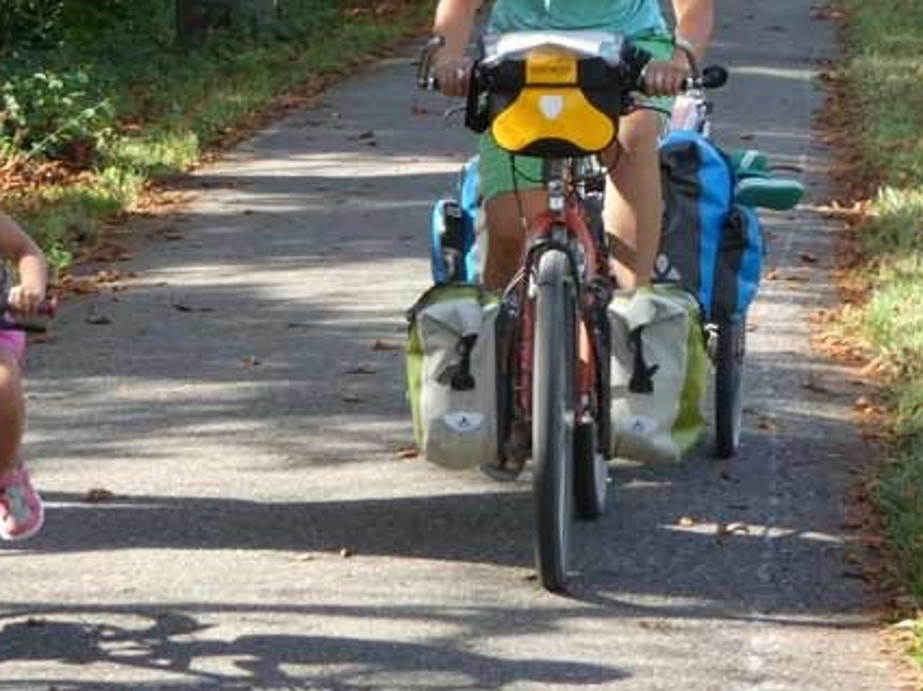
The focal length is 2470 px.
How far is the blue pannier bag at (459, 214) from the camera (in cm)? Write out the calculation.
Edges: (468, 159), (468, 284)
Physical size ≈ 34.6 cm
Size in the image = 284 - 159 = 125 px
Distance = focal length * physical size / size in the image = 2470 * 34.6 / 125 = 683.7 cm
